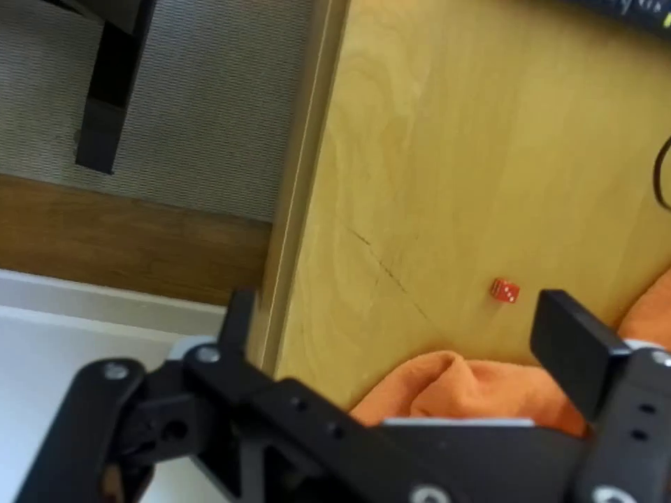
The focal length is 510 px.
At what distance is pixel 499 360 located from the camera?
1.499ft

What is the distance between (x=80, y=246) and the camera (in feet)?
3.797

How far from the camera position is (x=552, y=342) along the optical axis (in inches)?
6.03

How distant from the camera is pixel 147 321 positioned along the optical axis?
1.076 metres

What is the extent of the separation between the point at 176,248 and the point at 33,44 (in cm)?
51.8

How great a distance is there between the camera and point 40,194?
1113mm

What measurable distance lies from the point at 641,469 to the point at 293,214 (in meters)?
0.383

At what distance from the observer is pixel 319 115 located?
1.329ft

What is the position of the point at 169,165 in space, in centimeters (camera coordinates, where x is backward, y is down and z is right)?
(-112.9, -19.3, -37.3)

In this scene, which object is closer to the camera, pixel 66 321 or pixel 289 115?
pixel 66 321

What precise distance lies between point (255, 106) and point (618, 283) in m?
0.857

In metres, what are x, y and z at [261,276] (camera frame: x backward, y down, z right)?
(-1.217, 0.061, -0.179)

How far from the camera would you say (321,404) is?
9.2 centimetres

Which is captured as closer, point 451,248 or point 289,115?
point 451,248

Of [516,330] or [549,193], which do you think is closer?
[549,193]

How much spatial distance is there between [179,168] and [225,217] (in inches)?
5.92

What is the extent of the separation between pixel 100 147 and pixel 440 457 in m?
1.060

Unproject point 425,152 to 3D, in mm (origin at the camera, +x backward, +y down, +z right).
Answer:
(-403, -76, 69)

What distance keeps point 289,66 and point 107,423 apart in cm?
110.8

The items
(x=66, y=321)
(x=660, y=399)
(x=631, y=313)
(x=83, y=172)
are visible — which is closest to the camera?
(x=660, y=399)

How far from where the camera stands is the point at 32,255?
114.7cm

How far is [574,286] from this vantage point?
17.66 inches

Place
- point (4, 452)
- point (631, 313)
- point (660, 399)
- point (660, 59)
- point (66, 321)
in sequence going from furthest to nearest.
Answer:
point (66, 321)
point (4, 452)
point (631, 313)
point (660, 59)
point (660, 399)
